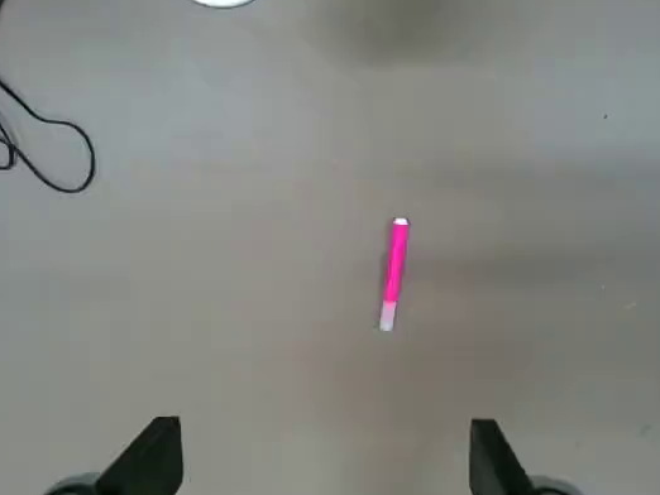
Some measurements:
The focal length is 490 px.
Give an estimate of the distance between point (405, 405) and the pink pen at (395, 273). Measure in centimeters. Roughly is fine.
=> ~18 cm
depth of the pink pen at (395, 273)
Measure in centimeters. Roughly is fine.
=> ~56 cm
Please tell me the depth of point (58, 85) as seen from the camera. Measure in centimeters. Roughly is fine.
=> ~54 cm
